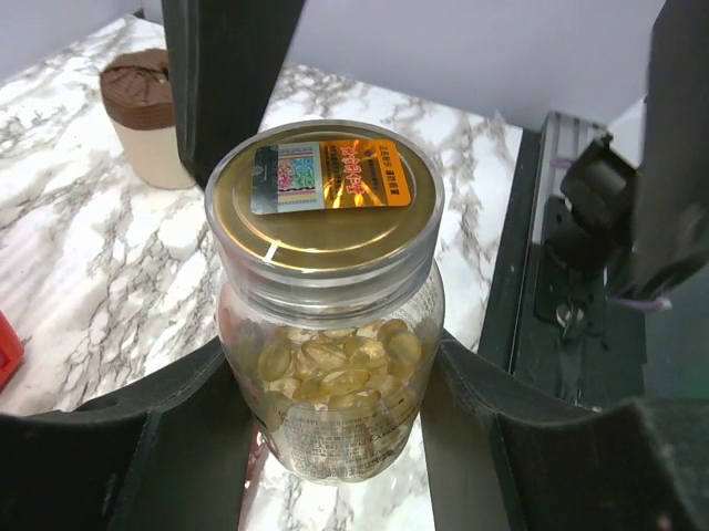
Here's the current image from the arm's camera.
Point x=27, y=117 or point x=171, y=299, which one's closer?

Point x=171, y=299

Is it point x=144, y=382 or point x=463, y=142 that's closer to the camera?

Point x=144, y=382

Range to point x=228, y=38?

Roughly 74 millimeters

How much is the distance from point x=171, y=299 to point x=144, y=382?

Roughly 350 millimeters

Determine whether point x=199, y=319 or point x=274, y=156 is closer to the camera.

Point x=274, y=156

